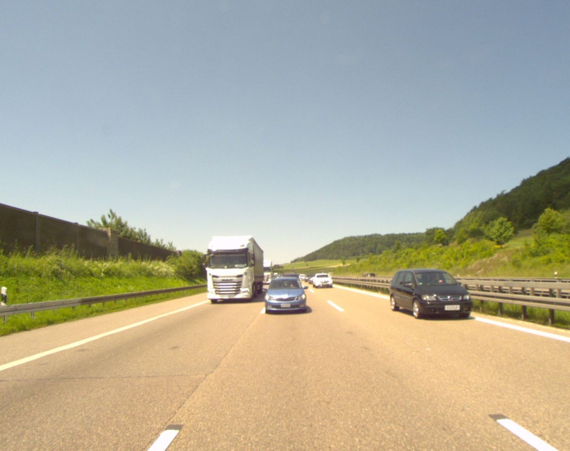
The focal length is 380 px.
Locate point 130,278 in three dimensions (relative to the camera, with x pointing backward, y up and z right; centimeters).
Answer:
(-3163, -450, -1272)

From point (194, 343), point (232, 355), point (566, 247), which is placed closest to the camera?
point (232, 355)

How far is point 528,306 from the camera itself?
1100 cm

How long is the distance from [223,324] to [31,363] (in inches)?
242

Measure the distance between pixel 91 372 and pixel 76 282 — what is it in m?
18.5

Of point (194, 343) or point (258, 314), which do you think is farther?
point (258, 314)

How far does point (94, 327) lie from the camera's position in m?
13.3

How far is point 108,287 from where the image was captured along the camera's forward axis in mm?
26248

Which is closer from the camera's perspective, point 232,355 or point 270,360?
point 270,360

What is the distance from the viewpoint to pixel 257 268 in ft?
88.2

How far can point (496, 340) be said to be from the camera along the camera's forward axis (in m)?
8.52

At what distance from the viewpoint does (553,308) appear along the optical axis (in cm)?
1005

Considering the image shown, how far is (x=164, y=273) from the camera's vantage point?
40.8 metres

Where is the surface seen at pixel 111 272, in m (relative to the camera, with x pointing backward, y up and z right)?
(-28.94, -3.64, -13.02)

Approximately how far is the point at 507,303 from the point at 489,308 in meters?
2.38

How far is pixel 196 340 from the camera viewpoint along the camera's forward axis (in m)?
9.99

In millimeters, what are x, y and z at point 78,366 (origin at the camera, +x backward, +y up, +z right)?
(-7298, -2760, -4056)

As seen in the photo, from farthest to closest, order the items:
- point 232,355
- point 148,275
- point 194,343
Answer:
point 148,275
point 194,343
point 232,355

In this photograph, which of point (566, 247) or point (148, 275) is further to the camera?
point (566, 247)

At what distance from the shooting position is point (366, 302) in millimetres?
20457

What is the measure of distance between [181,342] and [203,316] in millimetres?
6325

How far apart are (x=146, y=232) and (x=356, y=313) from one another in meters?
45.1

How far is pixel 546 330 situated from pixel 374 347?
555 centimetres
